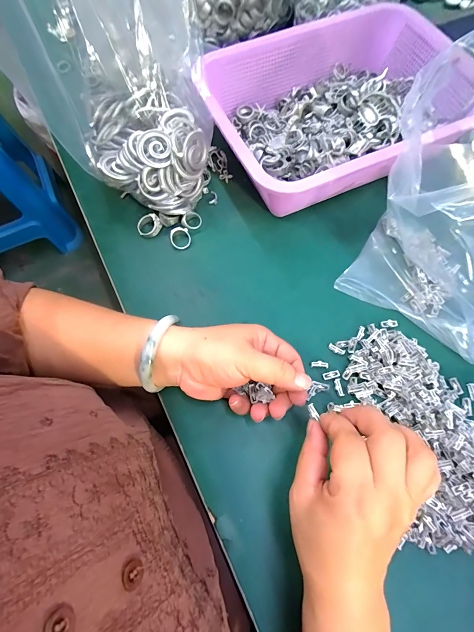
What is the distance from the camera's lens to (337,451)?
202mm

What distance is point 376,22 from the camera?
401 millimetres

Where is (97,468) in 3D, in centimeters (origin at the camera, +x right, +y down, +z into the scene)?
(-8.4, 9.1, 18.5)

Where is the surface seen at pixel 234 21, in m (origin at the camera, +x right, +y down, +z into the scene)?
(-0.004, -0.404, 0.439)

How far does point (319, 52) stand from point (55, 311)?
1.480 ft

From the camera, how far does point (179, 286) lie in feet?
1.16

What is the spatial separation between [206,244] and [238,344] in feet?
0.56

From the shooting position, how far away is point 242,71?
1.290 ft

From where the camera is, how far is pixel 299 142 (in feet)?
1.27

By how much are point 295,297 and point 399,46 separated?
0.39m

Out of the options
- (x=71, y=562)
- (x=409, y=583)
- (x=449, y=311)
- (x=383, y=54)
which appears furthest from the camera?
(x=383, y=54)

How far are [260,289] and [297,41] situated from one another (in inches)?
12.28

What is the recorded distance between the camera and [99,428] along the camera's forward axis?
20.8 centimetres

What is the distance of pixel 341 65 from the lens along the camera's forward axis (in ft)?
1.42

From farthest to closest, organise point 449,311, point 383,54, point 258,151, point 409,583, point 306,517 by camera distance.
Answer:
point 383,54, point 258,151, point 449,311, point 409,583, point 306,517

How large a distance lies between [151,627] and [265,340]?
189mm

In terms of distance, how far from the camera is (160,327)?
0.26 metres

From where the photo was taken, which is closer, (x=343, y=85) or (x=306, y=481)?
(x=306, y=481)

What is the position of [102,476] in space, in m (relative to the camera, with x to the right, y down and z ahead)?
(-0.080, 0.096, 0.184)

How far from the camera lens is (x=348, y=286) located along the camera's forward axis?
34.5 centimetres

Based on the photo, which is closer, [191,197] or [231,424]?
[231,424]

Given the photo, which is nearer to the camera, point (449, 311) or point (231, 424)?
point (231, 424)

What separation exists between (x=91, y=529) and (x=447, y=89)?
0.55m
